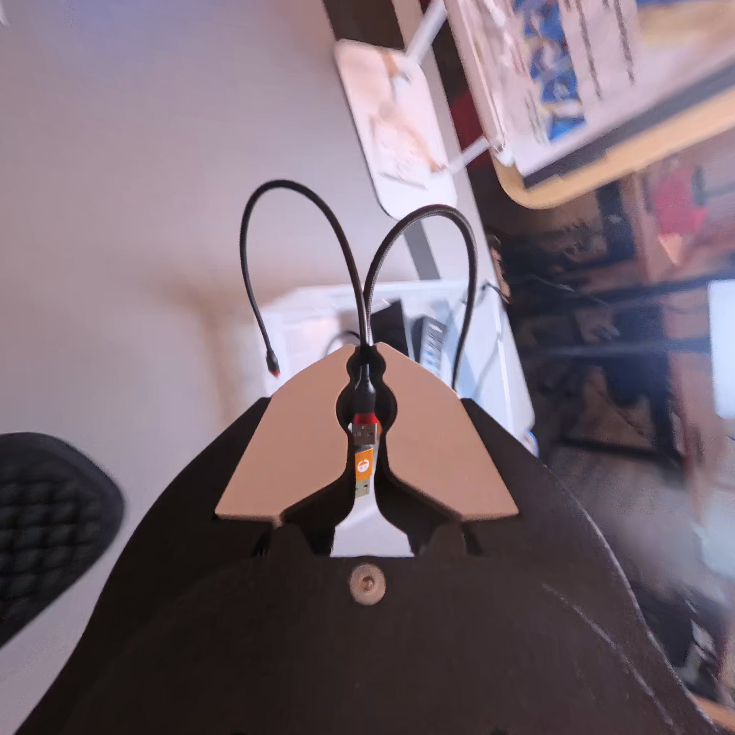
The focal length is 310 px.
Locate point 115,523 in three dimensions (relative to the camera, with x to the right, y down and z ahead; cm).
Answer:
(-20.6, 12.8, 25.3)

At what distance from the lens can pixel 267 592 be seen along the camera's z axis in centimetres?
4.8

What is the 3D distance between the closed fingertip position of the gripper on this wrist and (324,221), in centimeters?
30.2

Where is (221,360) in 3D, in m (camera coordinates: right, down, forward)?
(-0.149, -0.007, 0.316)

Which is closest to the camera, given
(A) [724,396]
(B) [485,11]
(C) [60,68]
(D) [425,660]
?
(D) [425,660]

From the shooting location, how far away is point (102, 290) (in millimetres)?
264

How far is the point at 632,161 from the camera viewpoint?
0.29m

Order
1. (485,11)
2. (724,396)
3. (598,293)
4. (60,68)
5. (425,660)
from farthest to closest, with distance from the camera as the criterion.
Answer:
(598,293)
(724,396)
(485,11)
(60,68)
(425,660)

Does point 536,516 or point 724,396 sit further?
point 724,396

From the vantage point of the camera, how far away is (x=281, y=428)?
0.08 meters

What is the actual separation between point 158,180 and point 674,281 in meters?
1.53

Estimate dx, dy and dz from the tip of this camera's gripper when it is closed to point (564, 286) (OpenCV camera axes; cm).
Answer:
(116.0, -47.2, 167.5)

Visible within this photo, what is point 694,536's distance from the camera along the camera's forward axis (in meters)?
3.33

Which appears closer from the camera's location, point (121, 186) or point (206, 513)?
point (206, 513)

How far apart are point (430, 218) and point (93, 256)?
0.42 metres

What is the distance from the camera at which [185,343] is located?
0.30 metres

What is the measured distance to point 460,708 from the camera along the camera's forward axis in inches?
1.50

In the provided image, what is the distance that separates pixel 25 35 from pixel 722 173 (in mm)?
1965

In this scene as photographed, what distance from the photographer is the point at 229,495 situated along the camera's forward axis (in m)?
0.07

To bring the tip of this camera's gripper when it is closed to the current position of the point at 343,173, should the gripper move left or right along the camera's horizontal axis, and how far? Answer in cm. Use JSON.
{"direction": "left", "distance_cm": 3.1}

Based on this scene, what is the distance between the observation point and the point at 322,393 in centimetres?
9.7

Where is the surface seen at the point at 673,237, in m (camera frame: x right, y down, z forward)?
(1.387, -0.589, 1.397)

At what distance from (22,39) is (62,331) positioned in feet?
0.75

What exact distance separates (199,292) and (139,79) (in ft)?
0.64

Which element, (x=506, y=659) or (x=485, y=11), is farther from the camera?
(x=485, y=11)

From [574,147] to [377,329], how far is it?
0.27 meters

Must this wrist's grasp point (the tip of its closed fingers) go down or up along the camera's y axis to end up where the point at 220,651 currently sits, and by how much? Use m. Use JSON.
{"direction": "down", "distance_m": 0.048}
